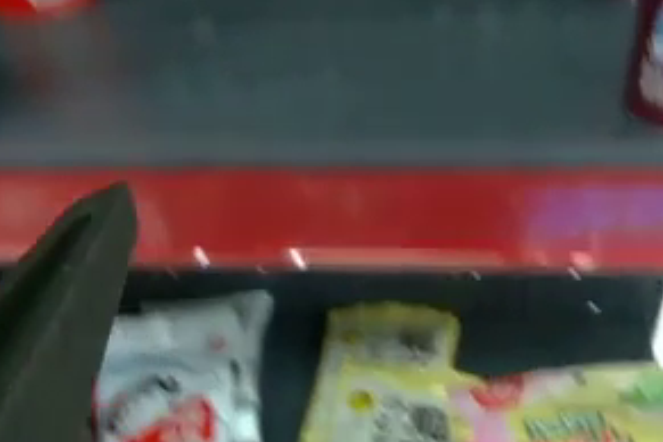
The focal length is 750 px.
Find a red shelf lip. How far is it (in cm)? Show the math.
Pixel: (269, 219)
Edge pixels: (296, 171), (296, 267)
Size in pixels = 267 − 171 = 96 px
Real size ≈ 4.0 cm
Distance = focal length × real size ÷ size in pixels = 750 × 4.0 ÷ 96 = 31.2 cm
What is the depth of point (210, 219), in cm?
31.2
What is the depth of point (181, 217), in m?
0.313
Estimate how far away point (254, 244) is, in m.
0.312
